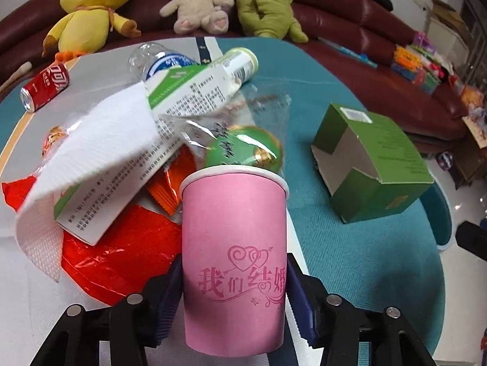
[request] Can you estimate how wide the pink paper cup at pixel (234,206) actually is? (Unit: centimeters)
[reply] Around 5.0 centimeters, I'd say.
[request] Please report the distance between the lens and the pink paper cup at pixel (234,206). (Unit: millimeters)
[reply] It's about 92 millimeters away.
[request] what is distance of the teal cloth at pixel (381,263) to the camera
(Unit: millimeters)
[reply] The teal cloth at pixel (381,263) sits about 159 millimeters away.
